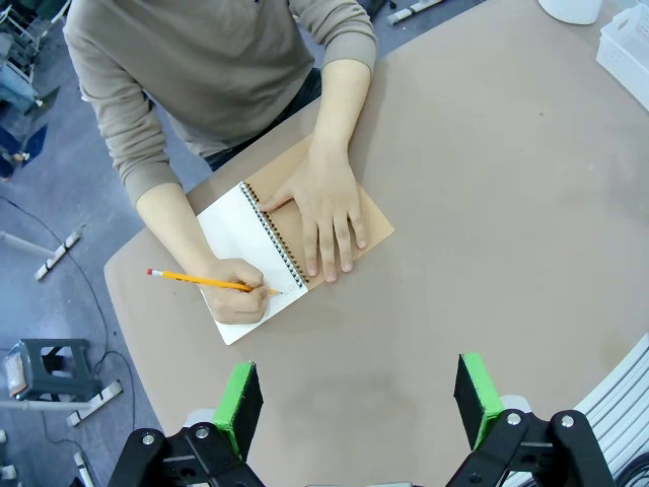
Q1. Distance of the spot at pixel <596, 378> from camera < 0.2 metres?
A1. Nope.

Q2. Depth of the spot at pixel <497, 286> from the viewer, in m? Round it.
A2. 0.43 metres.

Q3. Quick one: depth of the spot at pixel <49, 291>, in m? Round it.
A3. 1.81 metres.

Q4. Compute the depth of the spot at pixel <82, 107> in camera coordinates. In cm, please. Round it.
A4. 222 centimetres.

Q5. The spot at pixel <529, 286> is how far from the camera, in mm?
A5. 414 millimetres.

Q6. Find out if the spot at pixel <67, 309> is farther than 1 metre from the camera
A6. Yep.

